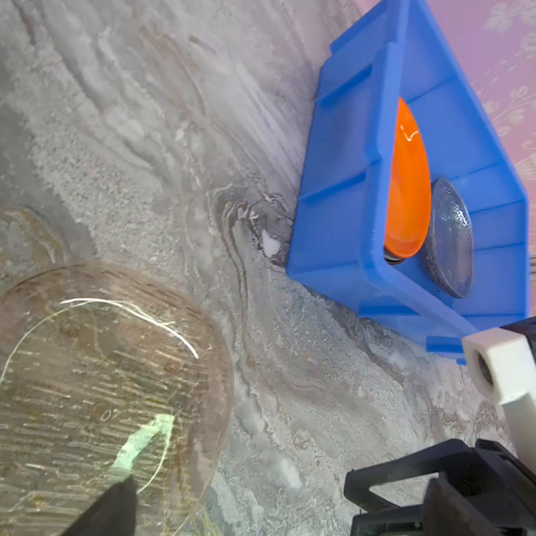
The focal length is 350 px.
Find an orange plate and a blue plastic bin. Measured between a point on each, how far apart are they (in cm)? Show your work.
Orange plate: at (409, 203), depth ~ 37.8 cm
Blue plastic bin: at (392, 58), depth ~ 25.8 cm
Gap across the image ~ 9.0 cm
Depth gap = 37.8 - 25.8 = 12.0 cm
Total distance = sqrt(gap across the image**2 + depth gap**2) = sqrt(9.0**2 + 12.0**2) = 15.0 cm
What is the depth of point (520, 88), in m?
0.489
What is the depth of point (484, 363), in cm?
18.2
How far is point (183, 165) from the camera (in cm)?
24.2
